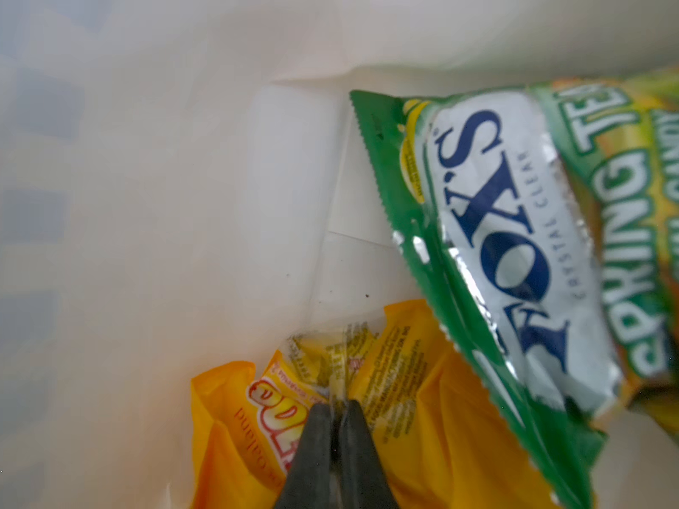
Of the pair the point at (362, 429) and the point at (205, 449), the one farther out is the point at (205, 449).
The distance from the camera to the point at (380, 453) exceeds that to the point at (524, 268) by 3.0 cm.
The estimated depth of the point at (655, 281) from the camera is 6.3 cm.
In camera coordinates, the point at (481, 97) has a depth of 8.0 cm.
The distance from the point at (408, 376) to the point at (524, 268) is 5.8 cm.
